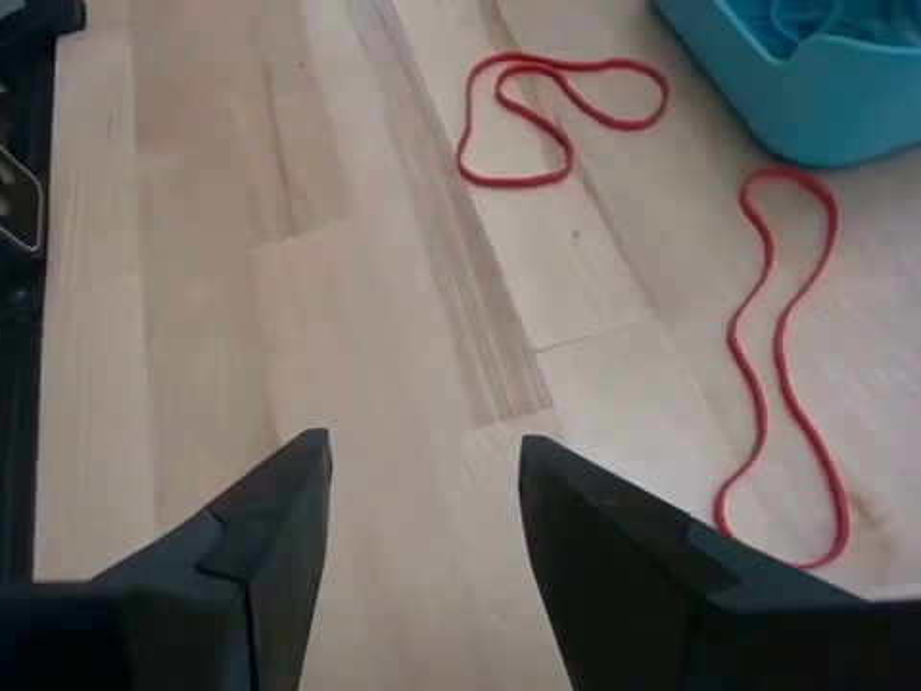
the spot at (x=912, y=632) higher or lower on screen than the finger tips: lower
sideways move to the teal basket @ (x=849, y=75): right: 140 mm
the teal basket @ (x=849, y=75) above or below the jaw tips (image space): above
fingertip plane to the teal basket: 115 mm
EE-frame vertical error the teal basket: up: 69 mm
